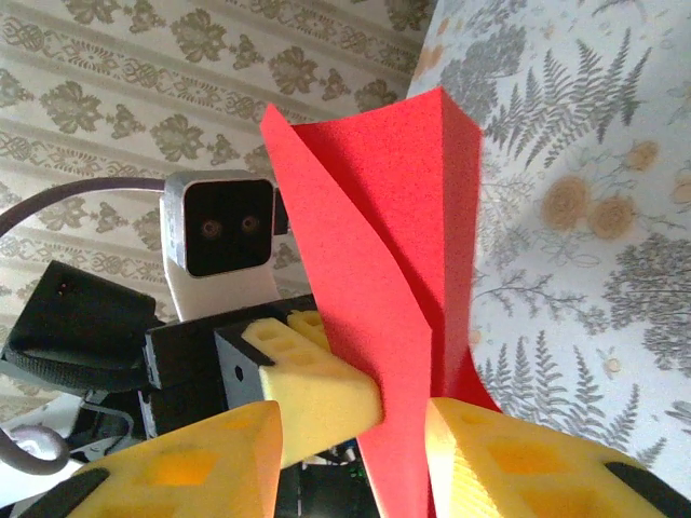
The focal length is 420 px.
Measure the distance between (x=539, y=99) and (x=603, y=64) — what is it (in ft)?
0.19

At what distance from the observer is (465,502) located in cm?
6.5

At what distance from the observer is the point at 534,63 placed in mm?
359

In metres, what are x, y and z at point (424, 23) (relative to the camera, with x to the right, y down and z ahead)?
(0.117, -0.360, 0.640)

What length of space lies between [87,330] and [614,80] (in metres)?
0.35

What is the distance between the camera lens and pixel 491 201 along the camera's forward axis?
37.7cm

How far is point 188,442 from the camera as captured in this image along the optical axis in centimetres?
7.1

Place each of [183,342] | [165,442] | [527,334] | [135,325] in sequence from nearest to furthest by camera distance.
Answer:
[165,442] → [183,342] → [135,325] → [527,334]

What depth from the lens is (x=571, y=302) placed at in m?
0.28

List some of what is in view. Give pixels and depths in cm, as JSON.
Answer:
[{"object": "folded paper", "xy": [398, 248], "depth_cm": 12.7}]

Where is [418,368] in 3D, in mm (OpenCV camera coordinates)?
(21, 32, 125)

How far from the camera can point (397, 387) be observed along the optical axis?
0.429 feet

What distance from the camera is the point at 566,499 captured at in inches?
2.25

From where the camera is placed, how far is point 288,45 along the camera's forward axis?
60.7 cm

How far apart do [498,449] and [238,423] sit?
46 millimetres

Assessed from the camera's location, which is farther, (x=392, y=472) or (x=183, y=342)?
(x=183, y=342)

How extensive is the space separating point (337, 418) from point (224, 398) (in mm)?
67

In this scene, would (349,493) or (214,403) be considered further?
(349,493)
